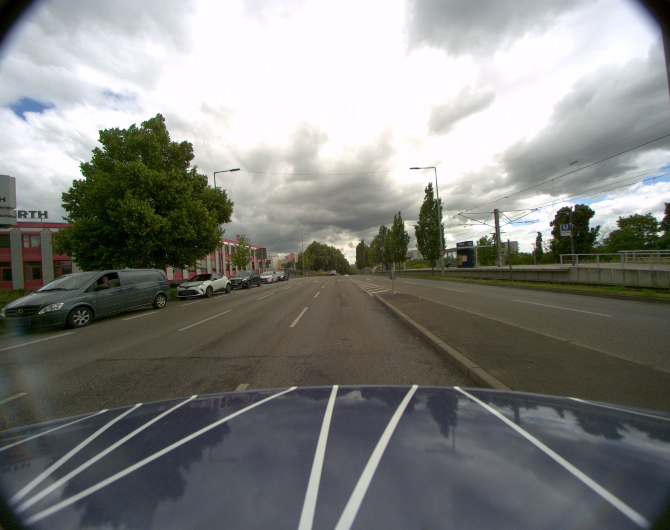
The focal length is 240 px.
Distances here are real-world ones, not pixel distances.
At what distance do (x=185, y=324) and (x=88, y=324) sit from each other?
10.1ft

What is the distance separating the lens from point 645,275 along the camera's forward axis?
505 inches

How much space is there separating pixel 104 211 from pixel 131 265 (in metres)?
4.65

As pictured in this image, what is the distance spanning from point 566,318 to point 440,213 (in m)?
18.5

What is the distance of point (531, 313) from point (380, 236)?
41056mm

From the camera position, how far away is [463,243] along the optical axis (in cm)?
3201

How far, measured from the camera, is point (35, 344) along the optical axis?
243 inches

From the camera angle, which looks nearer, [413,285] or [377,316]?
[377,316]

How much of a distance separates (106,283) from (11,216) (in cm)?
1503

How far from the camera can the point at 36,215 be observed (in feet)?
83.8

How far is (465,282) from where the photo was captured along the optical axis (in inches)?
694

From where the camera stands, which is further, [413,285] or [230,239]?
[230,239]

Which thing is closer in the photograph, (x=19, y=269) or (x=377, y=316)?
(x=377, y=316)

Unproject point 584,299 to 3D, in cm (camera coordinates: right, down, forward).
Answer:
(995, 128, 943)

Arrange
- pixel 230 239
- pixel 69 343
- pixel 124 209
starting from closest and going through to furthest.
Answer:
pixel 69 343, pixel 124 209, pixel 230 239

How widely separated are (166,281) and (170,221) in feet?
16.0

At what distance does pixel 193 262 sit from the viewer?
57.3ft

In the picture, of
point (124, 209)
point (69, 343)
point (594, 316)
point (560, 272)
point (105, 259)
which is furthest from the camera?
point (560, 272)

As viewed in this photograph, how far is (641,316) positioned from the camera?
21.3 feet

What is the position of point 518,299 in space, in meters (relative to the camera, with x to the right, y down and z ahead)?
(7.75, 1.37, 10.01)

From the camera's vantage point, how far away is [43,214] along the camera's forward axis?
25.7 m

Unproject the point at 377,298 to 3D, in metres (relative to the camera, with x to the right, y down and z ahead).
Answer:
(1.92, 1.41, 10.88)

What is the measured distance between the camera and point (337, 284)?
73.7ft
